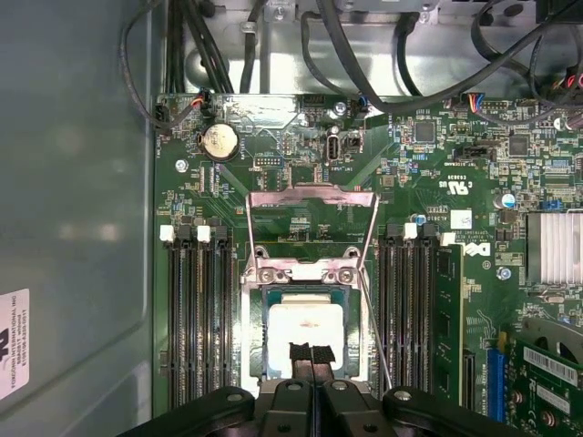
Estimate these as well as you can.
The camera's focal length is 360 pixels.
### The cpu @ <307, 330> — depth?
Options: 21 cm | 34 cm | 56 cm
21 cm

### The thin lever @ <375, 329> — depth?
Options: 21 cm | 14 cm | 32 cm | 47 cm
21 cm

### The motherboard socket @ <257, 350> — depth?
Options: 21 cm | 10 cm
21 cm

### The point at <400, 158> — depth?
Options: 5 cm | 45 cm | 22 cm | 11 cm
22 cm

